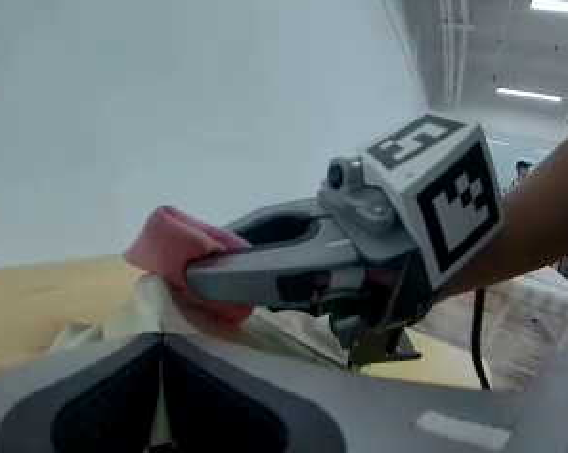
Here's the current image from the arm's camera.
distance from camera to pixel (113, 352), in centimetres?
Depth: 8.1 cm.
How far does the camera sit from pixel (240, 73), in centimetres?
Looks like 63.6 cm.
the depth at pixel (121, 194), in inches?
Estimated at 17.8 in.
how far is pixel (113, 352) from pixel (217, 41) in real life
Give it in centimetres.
Straight line: 64.8 cm.
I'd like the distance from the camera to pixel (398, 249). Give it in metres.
0.168 m or so.
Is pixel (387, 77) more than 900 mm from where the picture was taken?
Yes.
